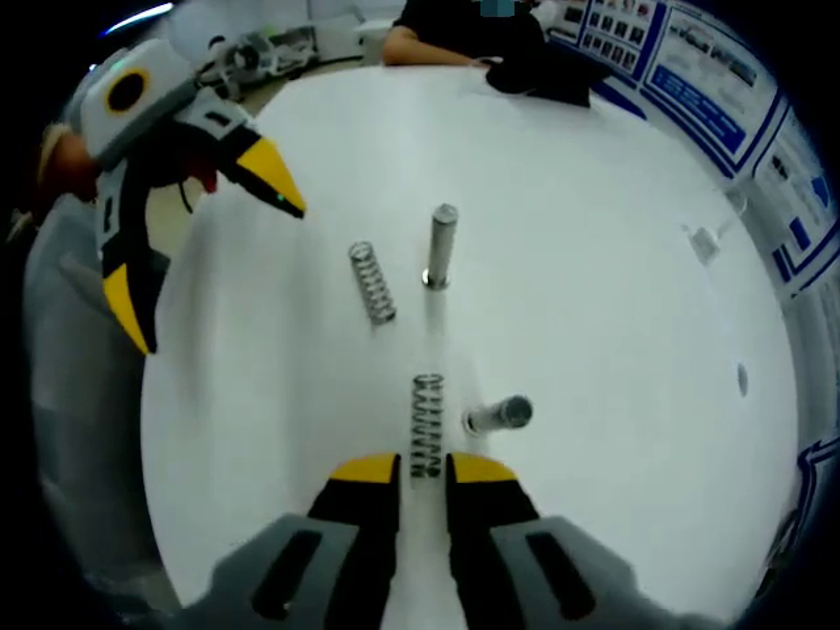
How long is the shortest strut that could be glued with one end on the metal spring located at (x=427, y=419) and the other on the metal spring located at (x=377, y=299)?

34 mm.

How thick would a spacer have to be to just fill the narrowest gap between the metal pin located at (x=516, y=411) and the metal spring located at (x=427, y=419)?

11 mm.

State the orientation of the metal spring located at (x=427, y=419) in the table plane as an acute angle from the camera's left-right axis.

89 degrees.

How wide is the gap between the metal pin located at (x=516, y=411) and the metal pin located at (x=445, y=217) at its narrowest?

72 mm.

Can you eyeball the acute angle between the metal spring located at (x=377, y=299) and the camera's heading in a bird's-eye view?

24 degrees.

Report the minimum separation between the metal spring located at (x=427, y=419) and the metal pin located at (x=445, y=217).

51 mm.

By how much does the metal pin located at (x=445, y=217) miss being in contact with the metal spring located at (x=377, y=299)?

24 mm.

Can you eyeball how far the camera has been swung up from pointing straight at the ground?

25 degrees.

